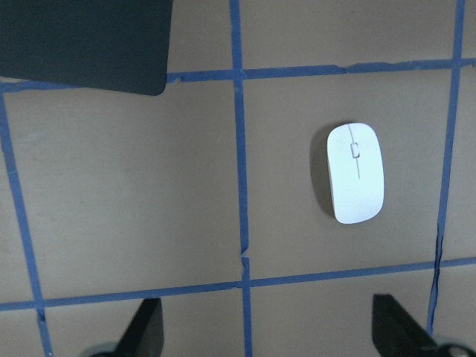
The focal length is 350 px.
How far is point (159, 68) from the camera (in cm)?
34.7
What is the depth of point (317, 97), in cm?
37.0
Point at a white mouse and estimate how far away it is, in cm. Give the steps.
Pixel: (354, 155)
Edge pixels: (351, 123), (361, 221)
Size in pixels = √((361 − 351)² + (221 − 123)²) = 99 px
True size ≈ 11.1 cm
Depth = focal length × true size ÷ size in pixels = 350 × 11.1 ÷ 99 = 39.2 cm
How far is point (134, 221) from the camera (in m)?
0.38
